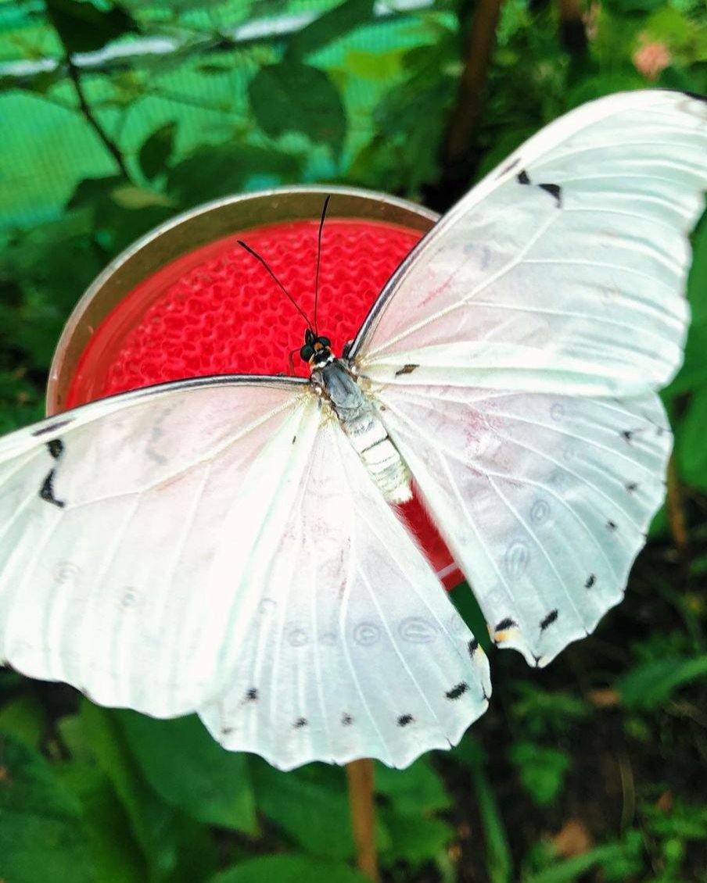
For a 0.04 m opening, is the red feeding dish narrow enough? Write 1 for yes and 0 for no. 0
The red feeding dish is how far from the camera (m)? It's about 0.291 m away.
